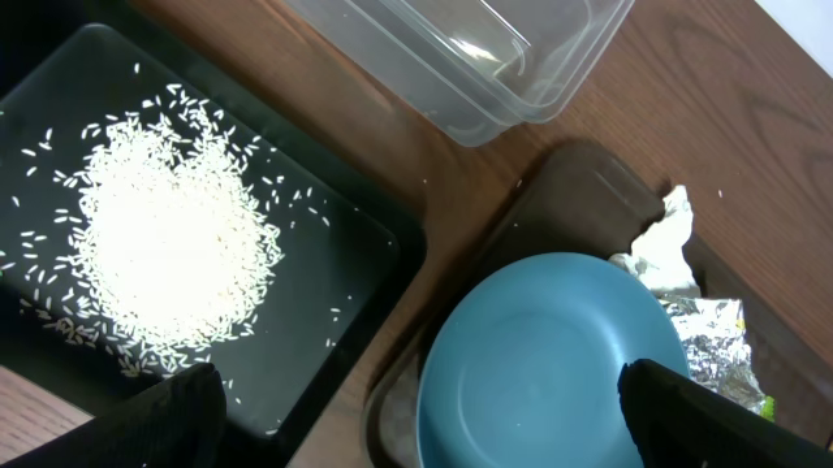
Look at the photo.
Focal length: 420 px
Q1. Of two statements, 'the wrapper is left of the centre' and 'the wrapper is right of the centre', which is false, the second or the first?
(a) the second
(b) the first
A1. (b) the first

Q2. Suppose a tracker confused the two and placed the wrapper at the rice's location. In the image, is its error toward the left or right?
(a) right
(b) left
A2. (b) left

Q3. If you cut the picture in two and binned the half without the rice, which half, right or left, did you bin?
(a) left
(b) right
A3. (b) right

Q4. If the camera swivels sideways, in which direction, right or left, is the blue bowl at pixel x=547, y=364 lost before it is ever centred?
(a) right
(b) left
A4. (b) left

